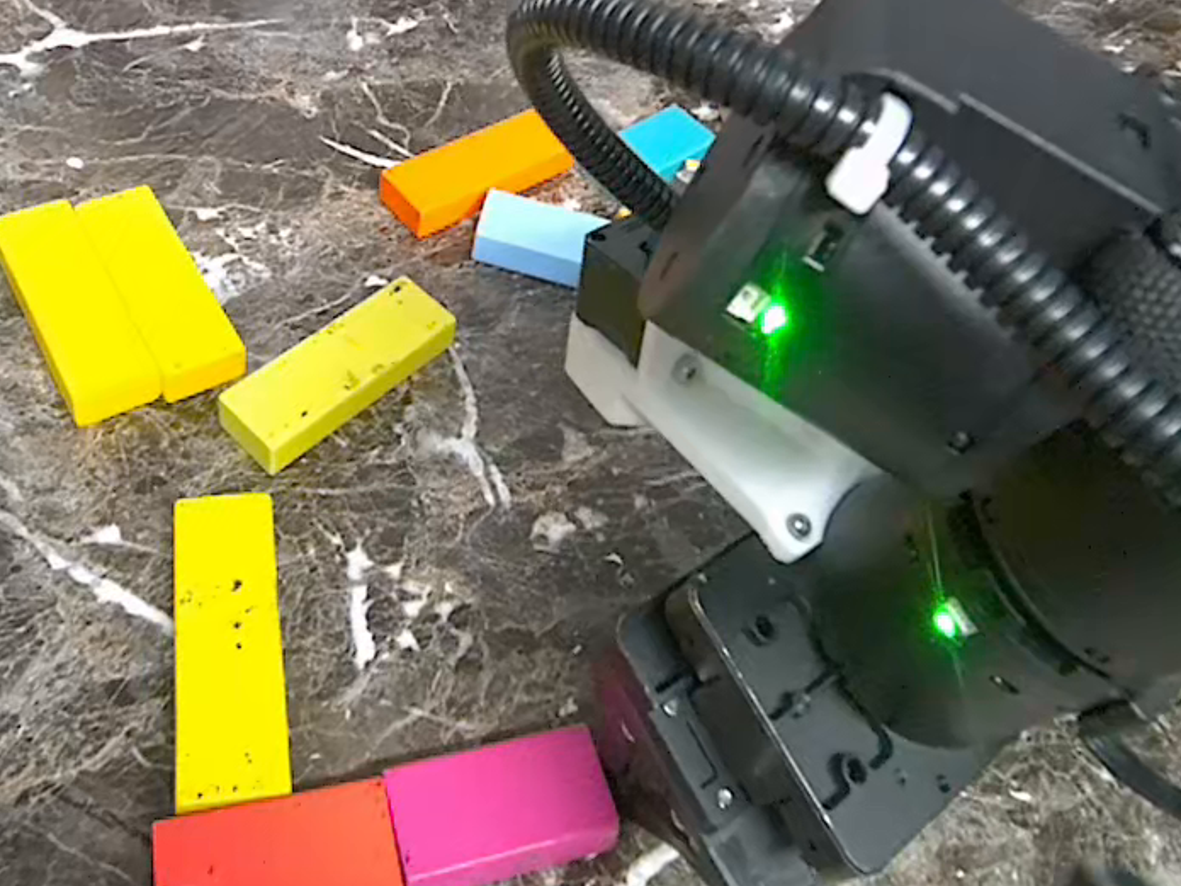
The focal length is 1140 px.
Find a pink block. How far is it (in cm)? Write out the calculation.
Location: (503, 808)
Edge pixels: (396, 837), (607, 786)
Size in the image = sqrt((607 - 396)**2 + (837 - 786)**2) = 217 px
Actual size ~ 5.9 cm
Depth = focal length * actual size / size in the image = 1140 * 5.9 / 217 = 31.0 cm
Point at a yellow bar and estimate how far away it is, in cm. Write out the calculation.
Location: (231, 738)
Edge pixels: (215, 498), (234, 803)
Size in the image = sqrt((234 - 215)**2 + (803 - 498)**2) = 306 px
Actual size ~ 8.7 cm
Depth = focal length * actual size / size in the image = 1140 * 8.7 / 306 = 32.4 cm
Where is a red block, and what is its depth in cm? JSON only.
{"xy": [277, 873], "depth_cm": 28.3}
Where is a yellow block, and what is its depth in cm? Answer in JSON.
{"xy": [391, 334], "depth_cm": 41.7}
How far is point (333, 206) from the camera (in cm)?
47.9
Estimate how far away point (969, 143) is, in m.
0.160
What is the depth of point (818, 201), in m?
0.168
